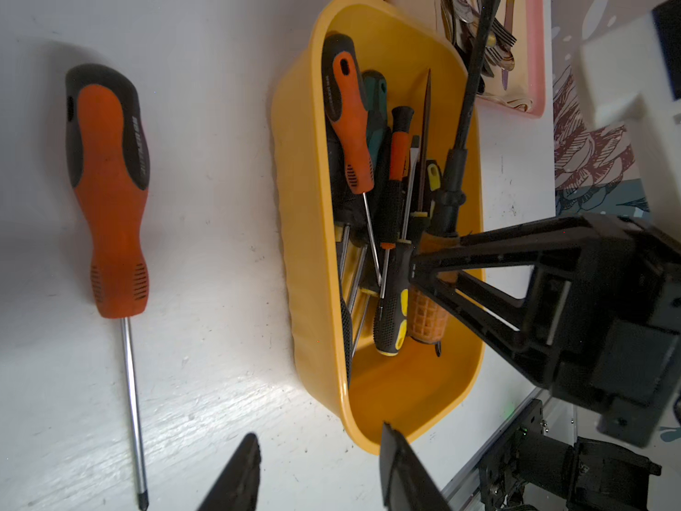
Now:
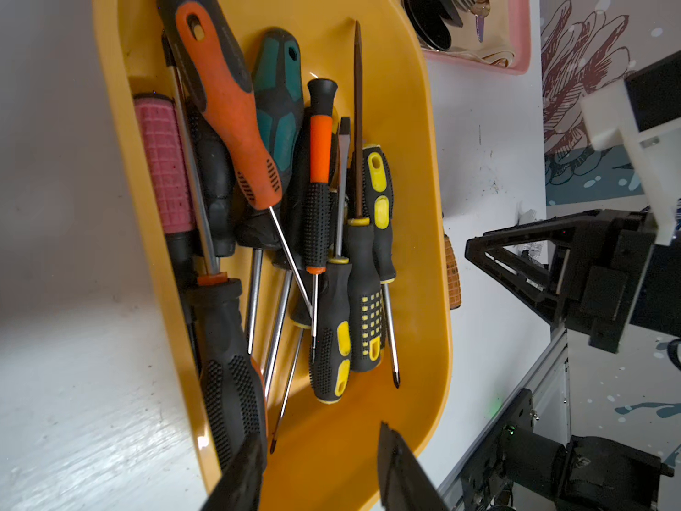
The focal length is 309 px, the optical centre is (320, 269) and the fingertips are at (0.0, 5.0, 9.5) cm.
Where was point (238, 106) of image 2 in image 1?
[359, 120]
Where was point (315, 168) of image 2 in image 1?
[394, 169]
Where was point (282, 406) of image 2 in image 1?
[352, 355]
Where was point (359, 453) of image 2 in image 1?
[403, 404]
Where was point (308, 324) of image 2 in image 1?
[376, 290]
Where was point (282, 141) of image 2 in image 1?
[373, 147]
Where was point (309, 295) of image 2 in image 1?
[380, 265]
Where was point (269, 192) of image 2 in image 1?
[367, 181]
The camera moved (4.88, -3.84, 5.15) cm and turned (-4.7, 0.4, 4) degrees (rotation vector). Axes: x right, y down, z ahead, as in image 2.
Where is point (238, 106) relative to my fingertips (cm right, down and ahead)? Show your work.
Same point in image 1: (359, 120)
Lens distortion: small
Corrected for the turn = (359, 120) rotated by (4.7, -0.4, -4) degrees = (347, 85)
Disparity in x = 347 - 238 = 109 px
Pixels from centre = 347 - 320 = 27 px
Depth = (focal length · move right - pixels from centre · move ahead) / disparity = (309 · 4.88 - 27 · 5.15) / 109 = (1507.92 - 139.05) / 109 = 1368.87 / 109 = 12.6 cm
Right of the camera ≈ -3.4 cm
Down from the camera ≈ -6.2 cm
Offset = (right, down, depth) - fingertips = (-3.4, -6.2, 12.6) - (0.0, 5.0, 9.5) = (-3.4, -11.2, 3.1) cm
Is that point where the fingertips would close? no
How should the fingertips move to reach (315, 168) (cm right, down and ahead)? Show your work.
Same point in image 1: (394, 169)
Lens distortion: small
Corrected for the turn = (394, 169) rotated by (4.7, -0.4, -4) degrees = (386, 135)
Disparity in x = 386 - 315 = 71 px
Pixels from centre = 386 - 320 = 66 px
Depth = (focal length · move right - pixels from centre · move ahead) / disparity = (309 · 4.88 - 66 · 5.15) / 71 = (1507.92 - 339.9) / 71 = 1168.02 / 71 = 16.5 cm
Right of the camera ≈ -0.3 cm
Down from the camera ≈ -5.1 cm
Offset = (right, down, depth) - fingertips = (-0.3, -5.1, 16.5) - (0.0, 5.0, 9.5) = (-0.3, -10.1, 7.0) cm
Is that point where the fingertips would close? no
